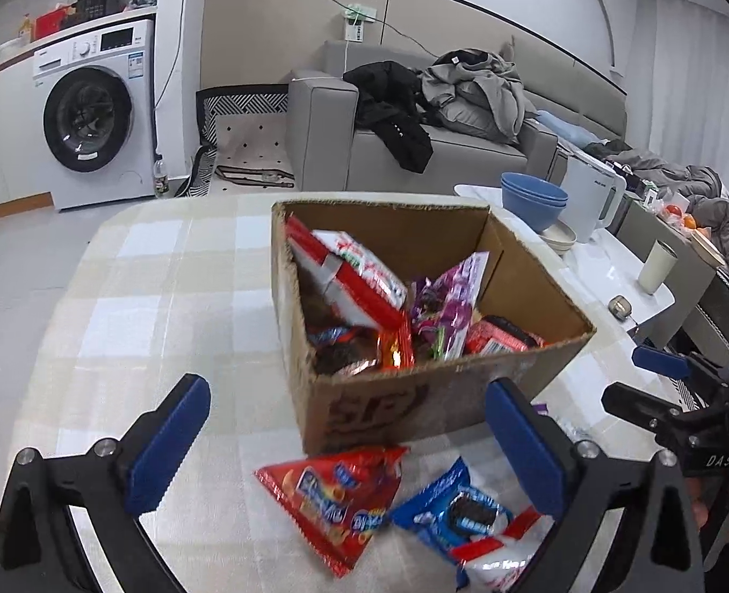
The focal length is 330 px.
30 cm: is the brown cardboard box seen at column 409, row 401 farther than that from the camera?
A) No B) Yes
=> A
How far is the blue cookie pack seen at column 455, row 509 from me, looking through this camera?
A) 18.8 cm B) 89.8 cm C) 41.1 cm
=> A
Distance of the washing machine seen at column 98, row 117 from the lens?
A) 46.2 cm B) 94.0 cm
=> B
Measure the straight-line distance from the checked tablecloth seen at column 151, row 288 to the red snack bag seen at column 339, row 498.
A) 129.1 cm B) 61.4 cm C) 29.2 cm
=> C
Could you estimate how far the point at column 88, row 170 is from the camera?
A) 518.9 cm B) 100.2 cm C) 173.3 cm D) 299.9 cm
=> B
Which one is more in the foreground, the red snack bag seen at column 339, row 498 or the checked tablecloth seen at column 151, row 288?
A) the checked tablecloth B) the red snack bag
=> B
